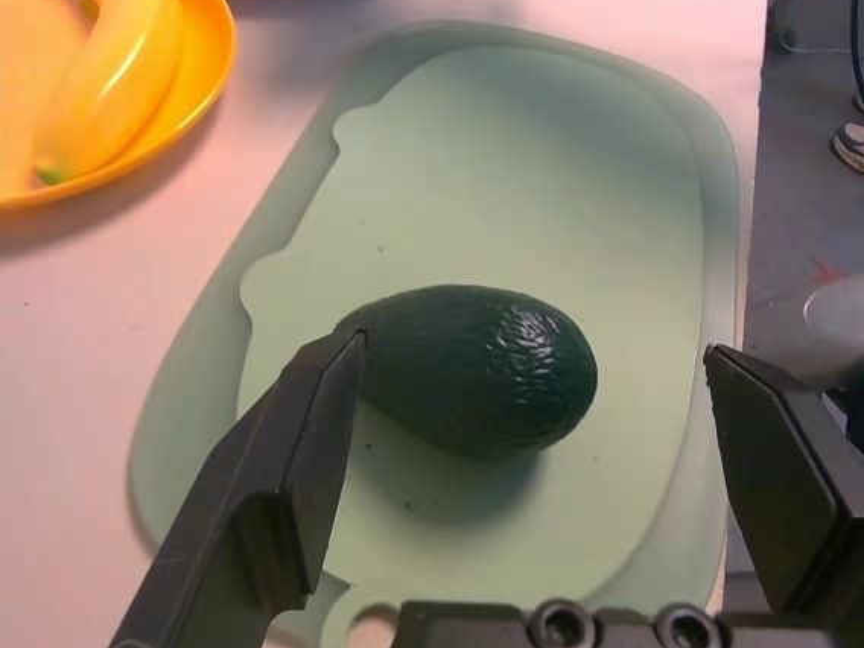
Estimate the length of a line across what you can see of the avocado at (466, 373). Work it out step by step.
Actual span ≈ 5.5 cm
Opposite edges: (466, 285), (466, 458)
Apparent span = 458 - 285 = 173 px
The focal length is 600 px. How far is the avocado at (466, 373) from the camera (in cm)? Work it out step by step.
Depth = focal length · actual span / apparent span = 600 · 5.5 / 173 = 19.1 cm
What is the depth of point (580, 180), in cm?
30.8
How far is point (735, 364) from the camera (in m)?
0.113
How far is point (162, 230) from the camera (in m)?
0.268
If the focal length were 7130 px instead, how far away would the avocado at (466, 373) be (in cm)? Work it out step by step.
Depth = focal length · actual span / apparent span = 7130 · 5.5 / 173 = 226.7 cm
